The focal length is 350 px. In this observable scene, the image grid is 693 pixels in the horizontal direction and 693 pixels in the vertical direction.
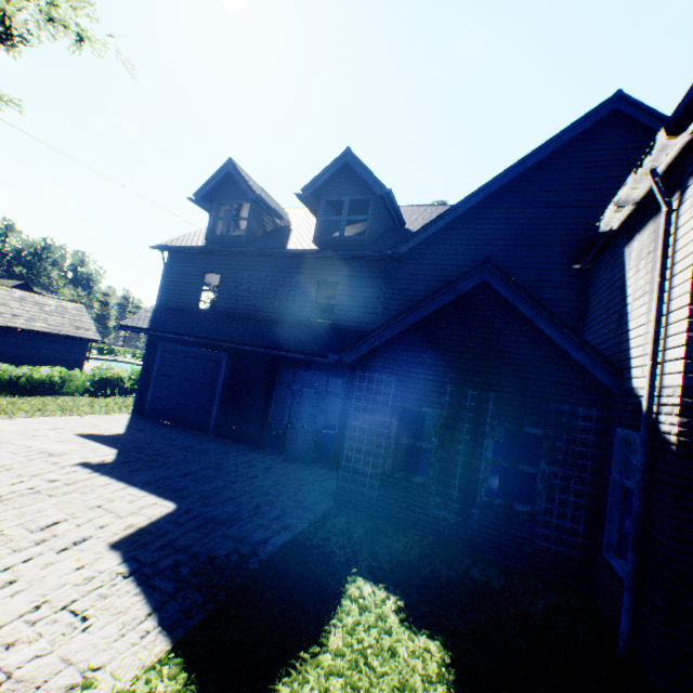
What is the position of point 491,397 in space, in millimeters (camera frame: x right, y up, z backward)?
(2972, -1058, -7125)

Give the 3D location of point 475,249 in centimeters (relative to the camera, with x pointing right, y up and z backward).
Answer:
(378, 283, -1012)

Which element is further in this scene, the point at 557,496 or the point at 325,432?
the point at 325,432

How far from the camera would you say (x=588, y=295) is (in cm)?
871

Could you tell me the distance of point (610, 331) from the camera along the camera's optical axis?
6.80 metres

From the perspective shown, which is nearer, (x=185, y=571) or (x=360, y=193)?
(x=185, y=571)

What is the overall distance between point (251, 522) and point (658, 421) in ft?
21.4

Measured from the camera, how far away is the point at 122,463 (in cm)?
820

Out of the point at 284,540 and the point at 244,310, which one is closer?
the point at 284,540

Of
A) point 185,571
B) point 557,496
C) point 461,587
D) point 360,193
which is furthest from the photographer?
point 360,193

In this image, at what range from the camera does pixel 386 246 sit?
1127 cm

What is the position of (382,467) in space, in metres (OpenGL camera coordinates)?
(0.81, -2.70, -7.74)

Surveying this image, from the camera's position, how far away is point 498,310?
733cm

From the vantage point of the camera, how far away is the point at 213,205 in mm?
14297

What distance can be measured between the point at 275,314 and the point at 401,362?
5.94m

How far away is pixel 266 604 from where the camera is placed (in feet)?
14.2

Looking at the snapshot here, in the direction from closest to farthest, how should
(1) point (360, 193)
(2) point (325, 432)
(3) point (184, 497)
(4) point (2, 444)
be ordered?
(3) point (184, 497) < (4) point (2, 444) < (1) point (360, 193) < (2) point (325, 432)

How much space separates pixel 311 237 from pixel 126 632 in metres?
11.9

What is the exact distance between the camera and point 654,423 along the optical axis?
4629 millimetres

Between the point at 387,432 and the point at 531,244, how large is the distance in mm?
6614

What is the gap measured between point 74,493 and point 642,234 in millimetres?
11186

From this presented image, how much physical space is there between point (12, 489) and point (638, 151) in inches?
627

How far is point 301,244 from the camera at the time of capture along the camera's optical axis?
12477 mm
